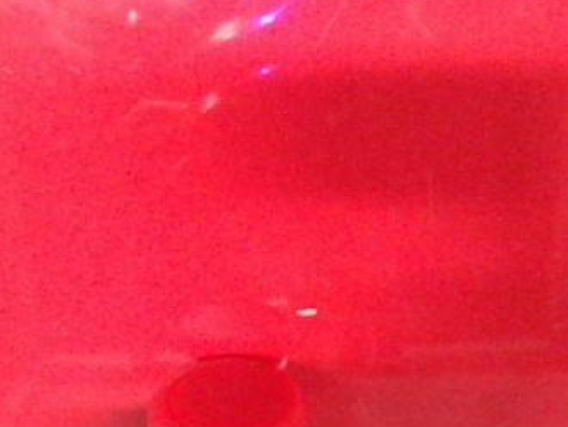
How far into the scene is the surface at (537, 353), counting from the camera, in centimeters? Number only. 17.2
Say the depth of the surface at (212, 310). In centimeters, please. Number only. 17.0
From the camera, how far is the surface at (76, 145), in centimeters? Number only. 15.7
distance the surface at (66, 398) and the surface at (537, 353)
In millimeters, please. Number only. 128
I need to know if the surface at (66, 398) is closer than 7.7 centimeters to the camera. nope
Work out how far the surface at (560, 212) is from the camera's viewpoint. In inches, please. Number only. 6.3
